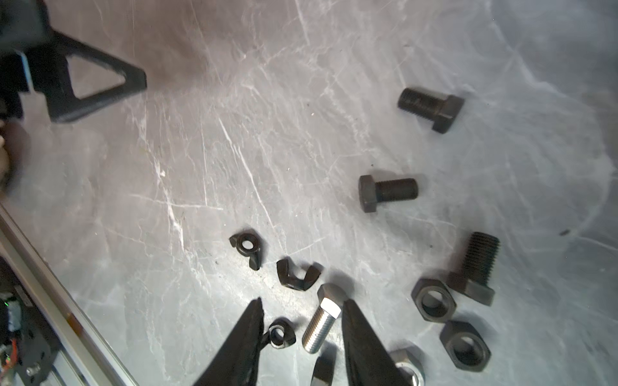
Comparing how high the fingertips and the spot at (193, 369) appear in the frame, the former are higher.
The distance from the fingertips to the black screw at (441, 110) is 0.147 m.
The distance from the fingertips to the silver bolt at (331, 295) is 0.078 m.
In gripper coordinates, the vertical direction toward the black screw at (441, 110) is up.
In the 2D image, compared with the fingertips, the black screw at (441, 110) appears higher.
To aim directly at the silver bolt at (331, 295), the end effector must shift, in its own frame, down.
